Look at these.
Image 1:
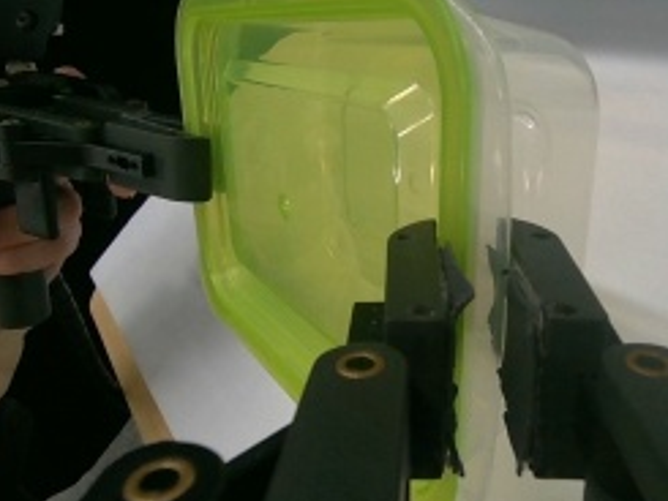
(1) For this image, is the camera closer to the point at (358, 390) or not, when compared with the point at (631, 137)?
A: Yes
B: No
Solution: A: Yes
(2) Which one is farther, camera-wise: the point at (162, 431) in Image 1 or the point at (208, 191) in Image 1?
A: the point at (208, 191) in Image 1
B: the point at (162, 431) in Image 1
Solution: B: the point at (162, 431) in Image 1
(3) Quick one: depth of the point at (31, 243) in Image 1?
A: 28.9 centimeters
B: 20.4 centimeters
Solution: A: 28.9 centimeters
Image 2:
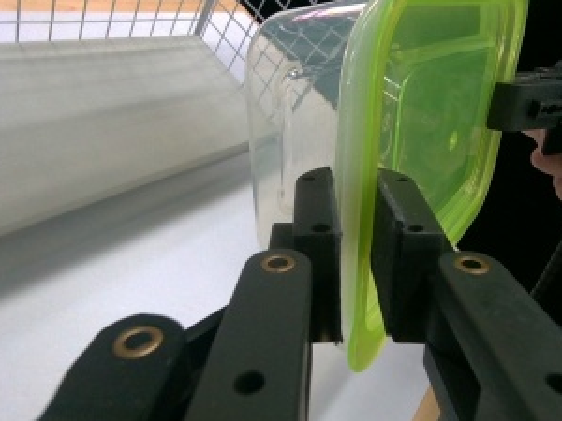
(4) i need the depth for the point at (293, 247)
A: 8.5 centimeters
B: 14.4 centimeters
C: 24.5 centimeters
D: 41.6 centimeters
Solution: A: 8.5 centimeters
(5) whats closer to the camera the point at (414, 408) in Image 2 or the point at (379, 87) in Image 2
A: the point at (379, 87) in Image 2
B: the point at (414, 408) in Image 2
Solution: A: the point at (379, 87) in Image 2
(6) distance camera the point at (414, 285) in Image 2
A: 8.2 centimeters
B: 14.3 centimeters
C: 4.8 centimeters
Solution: A: 8.2 centimeters
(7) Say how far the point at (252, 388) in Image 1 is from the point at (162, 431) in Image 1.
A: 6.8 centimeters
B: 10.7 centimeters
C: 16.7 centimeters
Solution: A: 6.8 centimeters
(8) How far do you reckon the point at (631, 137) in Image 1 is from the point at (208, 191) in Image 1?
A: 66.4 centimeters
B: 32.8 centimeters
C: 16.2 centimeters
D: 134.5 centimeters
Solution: C: 16.2 centimeters
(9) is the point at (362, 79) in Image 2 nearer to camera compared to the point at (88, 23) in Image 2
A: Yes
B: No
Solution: A: Yes
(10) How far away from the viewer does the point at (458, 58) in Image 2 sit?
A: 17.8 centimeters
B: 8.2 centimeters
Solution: A: 17.8 centimeters
